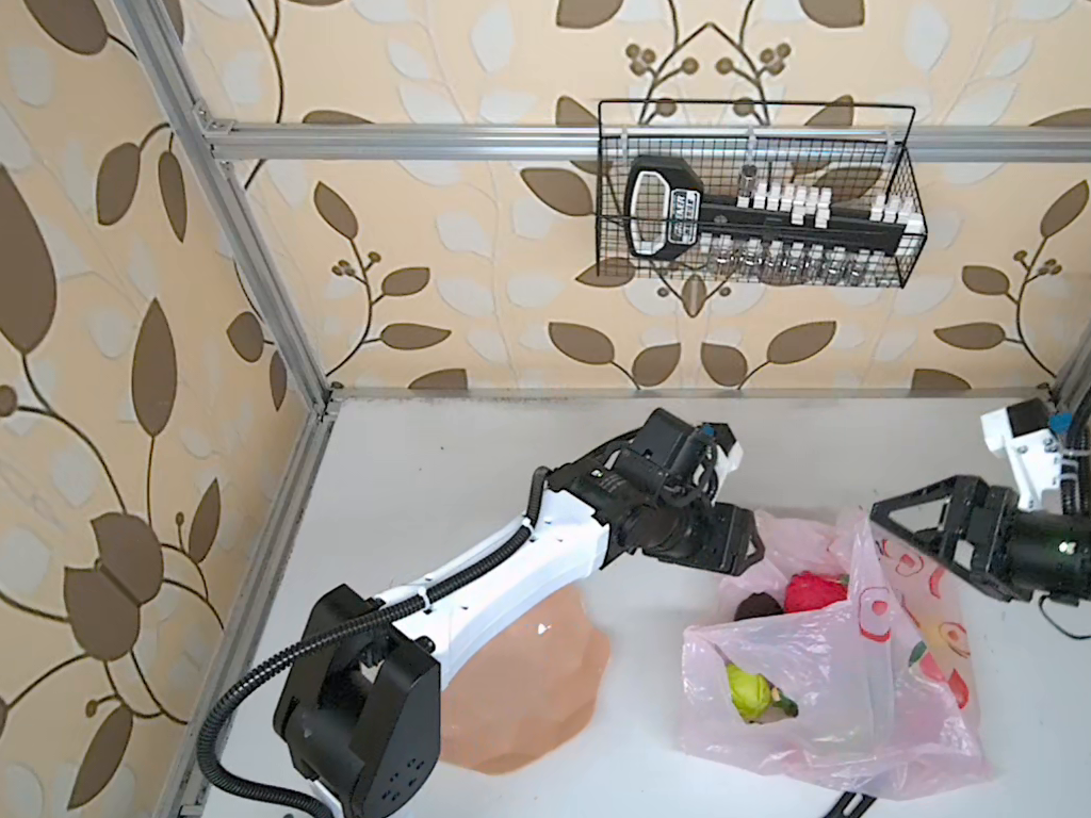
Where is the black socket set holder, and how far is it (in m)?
(669, 211), 0.854 m
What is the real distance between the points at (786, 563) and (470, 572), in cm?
52.9
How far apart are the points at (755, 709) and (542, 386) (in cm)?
61.6
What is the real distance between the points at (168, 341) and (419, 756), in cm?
67.4
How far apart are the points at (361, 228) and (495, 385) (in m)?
0.312
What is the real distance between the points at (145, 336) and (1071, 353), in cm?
123.3
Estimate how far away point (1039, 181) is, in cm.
98.7
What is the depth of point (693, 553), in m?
0.755
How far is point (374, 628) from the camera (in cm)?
49.5
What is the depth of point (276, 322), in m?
1.142
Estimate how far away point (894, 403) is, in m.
1.220
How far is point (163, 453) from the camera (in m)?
0.889
